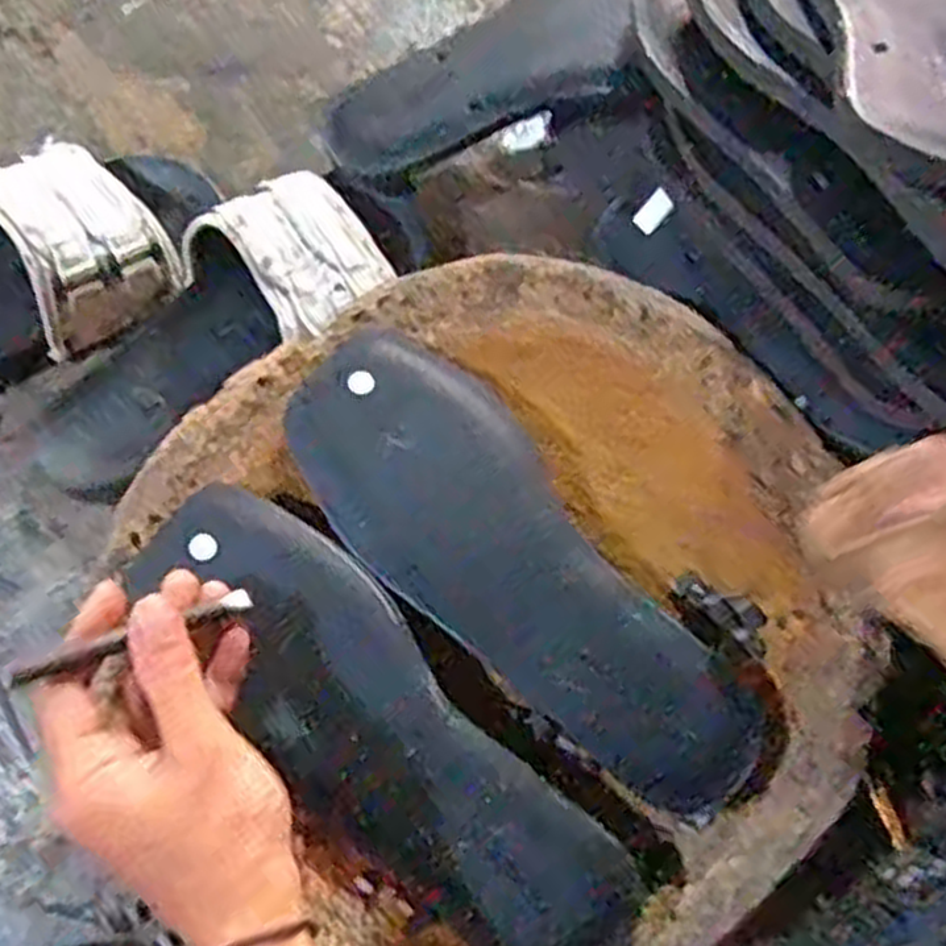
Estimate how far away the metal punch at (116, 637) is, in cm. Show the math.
Opposite edges: (7, 679), (250, 598)
Actual span ~ 10.1 cm
Span in the image = sqrt((250 - 7)**2 + (679 - 598)**2) = 256 px
Focal length ~ 1010 px
Depth = focal length * actual span / span in the image = 1010 * 10.1 / 256 = 39.8 cm
